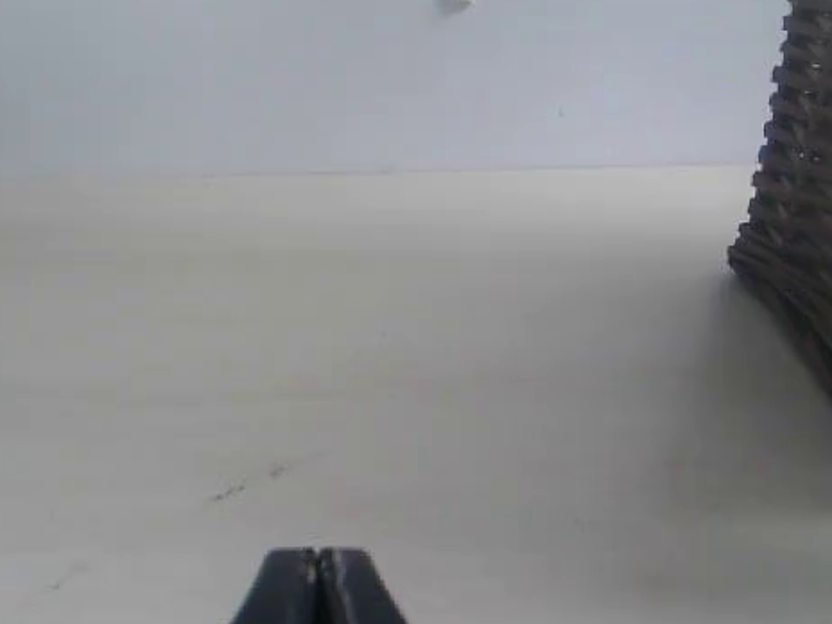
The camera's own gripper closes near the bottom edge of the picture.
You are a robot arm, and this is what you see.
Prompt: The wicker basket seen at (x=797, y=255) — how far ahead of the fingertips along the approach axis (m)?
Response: 0.336 m

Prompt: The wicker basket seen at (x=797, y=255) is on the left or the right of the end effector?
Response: right

